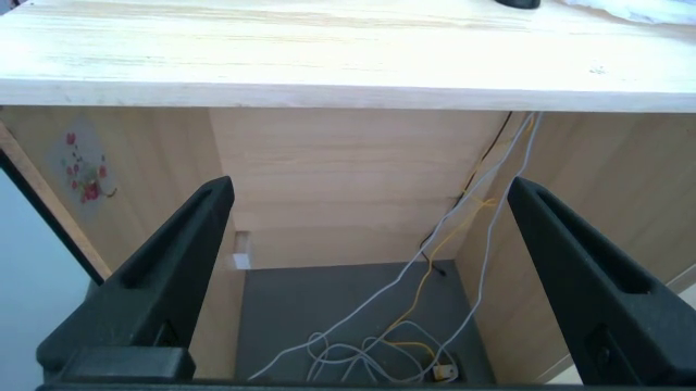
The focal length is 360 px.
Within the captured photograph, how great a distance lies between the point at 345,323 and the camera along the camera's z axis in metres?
1.121

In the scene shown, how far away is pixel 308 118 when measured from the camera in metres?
0.813

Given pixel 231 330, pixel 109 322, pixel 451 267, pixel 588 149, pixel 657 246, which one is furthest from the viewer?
pixel 451 267

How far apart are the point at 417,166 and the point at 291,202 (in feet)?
1.162

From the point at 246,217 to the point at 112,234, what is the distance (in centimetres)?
64.3

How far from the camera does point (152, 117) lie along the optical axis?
0.500m

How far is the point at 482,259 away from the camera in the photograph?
110.1cm

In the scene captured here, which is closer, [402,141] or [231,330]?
[402,141]

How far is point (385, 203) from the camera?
1.049 metres

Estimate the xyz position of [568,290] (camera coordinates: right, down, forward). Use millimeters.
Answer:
(63, 24, 101)

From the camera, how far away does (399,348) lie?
108.8 centimetres

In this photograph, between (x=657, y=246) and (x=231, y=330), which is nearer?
(x=657, y=246)

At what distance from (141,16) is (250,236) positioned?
83.6cm

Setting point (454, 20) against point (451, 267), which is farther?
point (451, 267)

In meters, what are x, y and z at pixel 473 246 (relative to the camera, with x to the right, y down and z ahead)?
(0.411, 0.133, 1.148)

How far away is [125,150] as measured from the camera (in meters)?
0.421

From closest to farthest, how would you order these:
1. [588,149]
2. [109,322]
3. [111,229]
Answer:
1. [109,322]
2. [111,229]
3. [588,149]

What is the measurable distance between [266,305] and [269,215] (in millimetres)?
304

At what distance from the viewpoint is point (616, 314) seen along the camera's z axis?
8.3 cm

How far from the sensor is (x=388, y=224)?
1.121 meters

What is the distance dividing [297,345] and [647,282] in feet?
3.557

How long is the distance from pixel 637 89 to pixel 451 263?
3.406ft

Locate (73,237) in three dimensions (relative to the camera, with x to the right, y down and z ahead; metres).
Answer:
(-0.258, 0.031, 0.345)
